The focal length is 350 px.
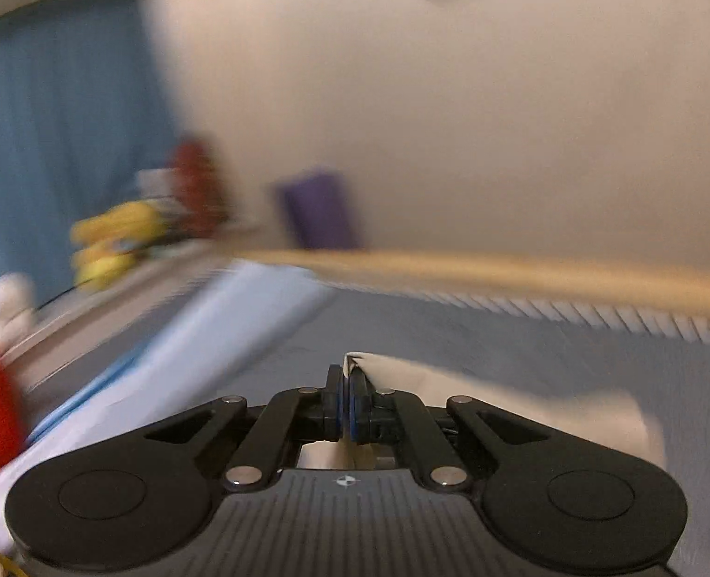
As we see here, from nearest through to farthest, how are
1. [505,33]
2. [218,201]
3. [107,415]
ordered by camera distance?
[107,415] < [505,33] < [218,201]

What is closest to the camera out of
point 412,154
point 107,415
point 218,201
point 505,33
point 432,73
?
point 107,415

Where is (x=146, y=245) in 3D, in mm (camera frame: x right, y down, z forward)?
(-699, -146, 1016)

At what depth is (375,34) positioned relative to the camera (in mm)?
772

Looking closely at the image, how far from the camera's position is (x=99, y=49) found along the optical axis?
1.129 meters

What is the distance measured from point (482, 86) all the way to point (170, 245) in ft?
3.509

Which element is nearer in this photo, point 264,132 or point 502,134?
point 502,134

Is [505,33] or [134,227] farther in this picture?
[134,227]

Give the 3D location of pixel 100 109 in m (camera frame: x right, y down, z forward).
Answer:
(-1.284, -0.919, 1.233)

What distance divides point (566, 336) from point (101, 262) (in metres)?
1.210

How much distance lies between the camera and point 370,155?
1.003 metres

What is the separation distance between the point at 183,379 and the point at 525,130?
0.847 m

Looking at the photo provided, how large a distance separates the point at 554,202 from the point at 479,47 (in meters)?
0.404

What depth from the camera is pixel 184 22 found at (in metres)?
0.890

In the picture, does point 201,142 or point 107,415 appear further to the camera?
point 201,142

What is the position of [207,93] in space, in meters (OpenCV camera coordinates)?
(-0.509, -0.679, 0.993)

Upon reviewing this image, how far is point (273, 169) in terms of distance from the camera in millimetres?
1193

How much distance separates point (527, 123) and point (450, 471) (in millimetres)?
809

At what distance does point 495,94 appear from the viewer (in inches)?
26.25

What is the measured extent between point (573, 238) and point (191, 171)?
3.849 ft

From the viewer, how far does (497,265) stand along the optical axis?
1.648 ft

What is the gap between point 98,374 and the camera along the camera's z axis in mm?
667

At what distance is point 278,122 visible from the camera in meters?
1.172
